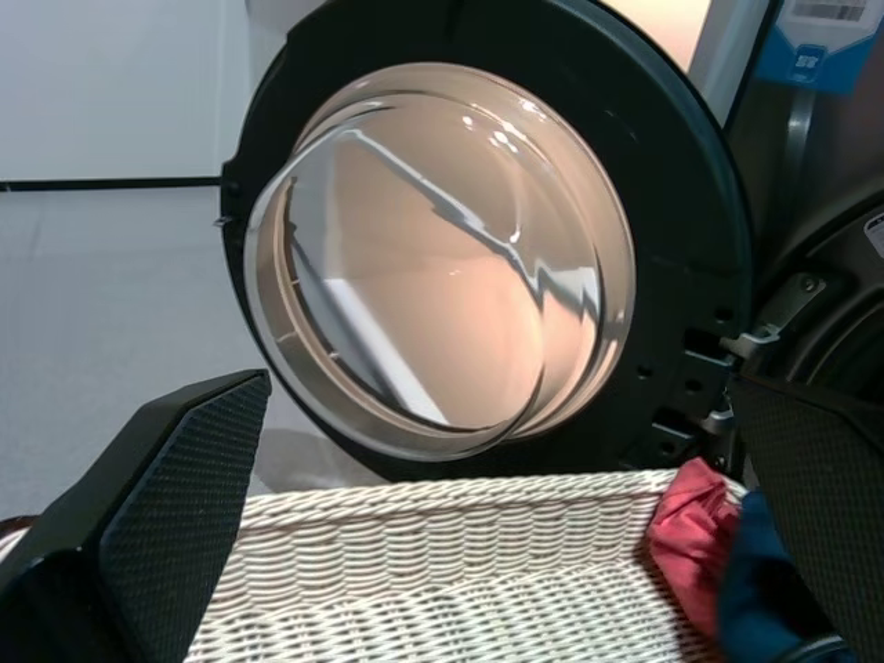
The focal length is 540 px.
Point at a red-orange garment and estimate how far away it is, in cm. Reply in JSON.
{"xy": [692, 528], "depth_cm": 34.2}
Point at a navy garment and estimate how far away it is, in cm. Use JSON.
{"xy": [768, 613], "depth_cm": 28.8}
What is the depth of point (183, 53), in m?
1.422
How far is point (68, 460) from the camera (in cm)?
72.5
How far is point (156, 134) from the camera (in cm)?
152.8
